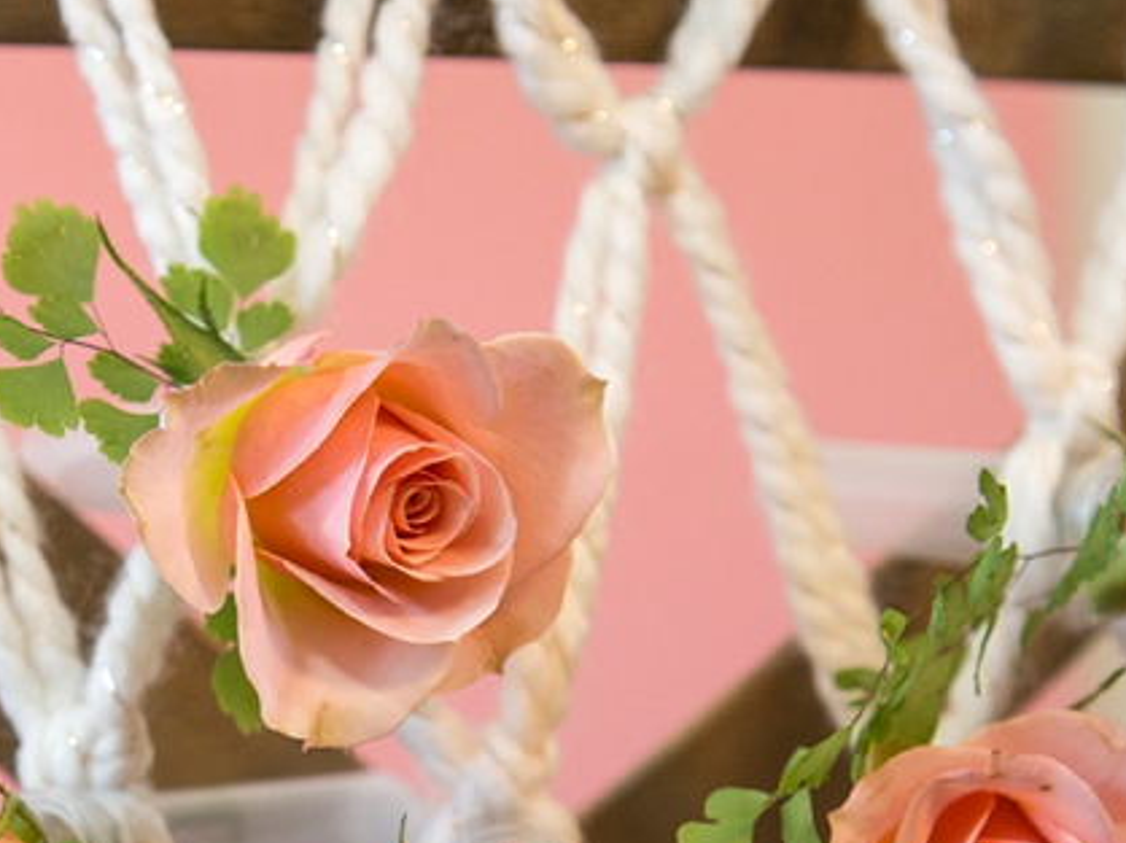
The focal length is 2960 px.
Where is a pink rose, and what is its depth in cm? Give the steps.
Position in the image: (375, 515)
Edge pixels: (165, 575), (607, 440)
Apparent span = sqrt((607 - 165)**2 + (575 - 440)**2) = 462 px
Physical span ~ 5.1 cm
Depth = focal length * physical span / apparent span = 2960 * 5.1 / 462 = 32.7 cm
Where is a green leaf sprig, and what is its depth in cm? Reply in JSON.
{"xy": [25, 324], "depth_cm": 35.5}
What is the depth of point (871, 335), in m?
0.526
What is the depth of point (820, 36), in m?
0.419
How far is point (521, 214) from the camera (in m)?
0.469
